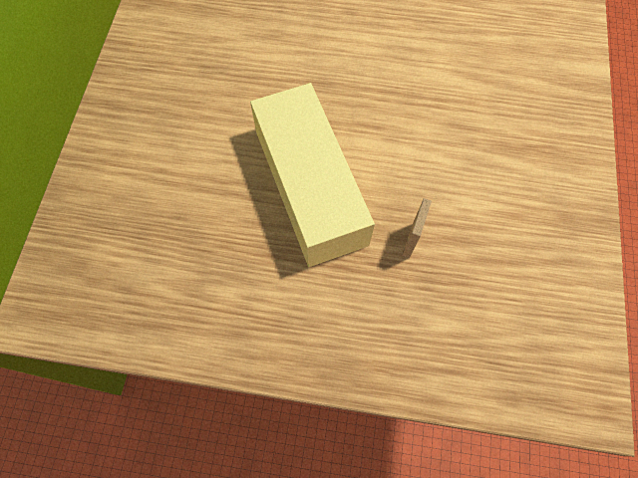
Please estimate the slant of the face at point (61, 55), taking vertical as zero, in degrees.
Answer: 0°
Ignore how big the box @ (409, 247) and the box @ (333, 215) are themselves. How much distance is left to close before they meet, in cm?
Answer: 5.0cm
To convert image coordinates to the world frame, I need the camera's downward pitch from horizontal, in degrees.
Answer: 68°
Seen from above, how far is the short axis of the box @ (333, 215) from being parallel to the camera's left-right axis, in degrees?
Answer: 21°
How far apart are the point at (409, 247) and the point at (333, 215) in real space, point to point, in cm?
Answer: 11.9cm
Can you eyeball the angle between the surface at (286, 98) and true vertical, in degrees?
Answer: 90°
